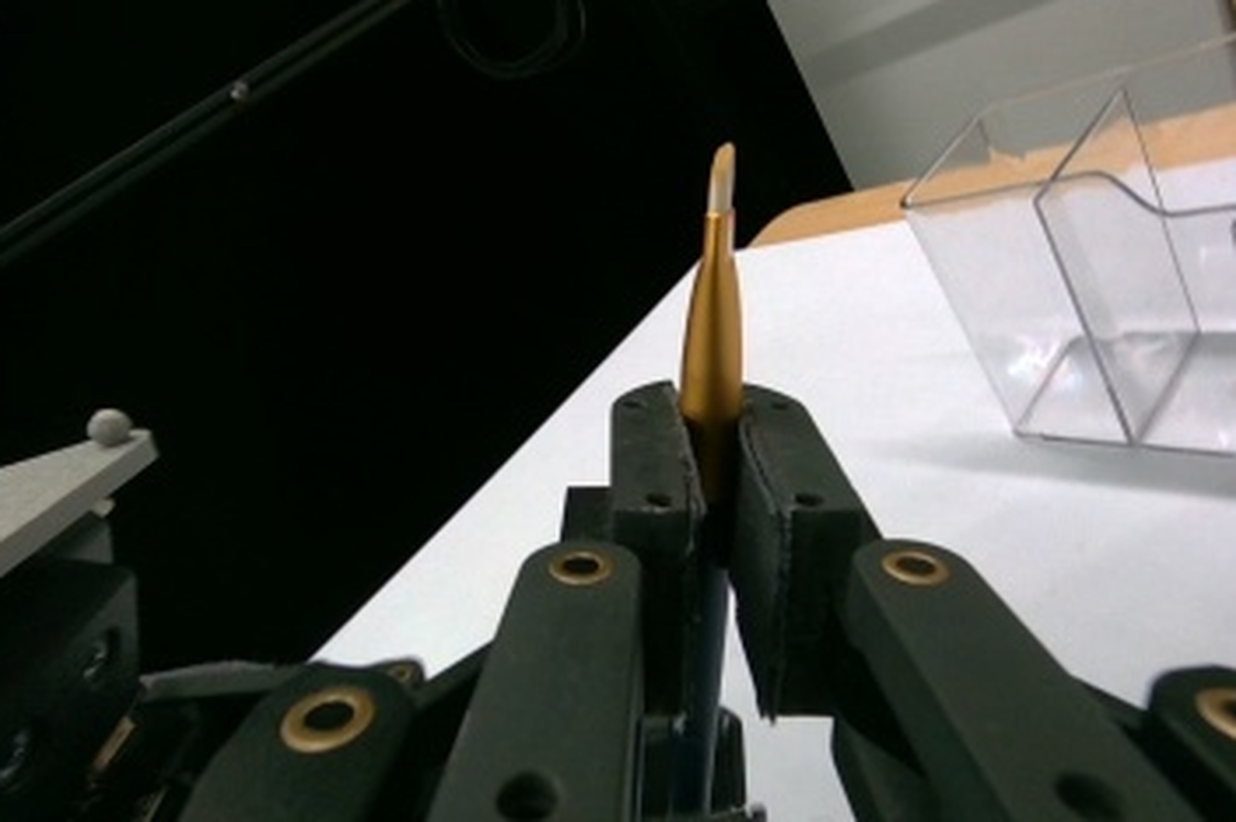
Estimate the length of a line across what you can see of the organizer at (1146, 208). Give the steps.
True size ≈ 11.3 cm
Edges: (1141, 64), (1141, 445)
Apparent size = 445 - 64 = 381 px
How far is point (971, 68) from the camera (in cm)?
136.6
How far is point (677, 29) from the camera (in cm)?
139.9
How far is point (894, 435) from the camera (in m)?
0.314
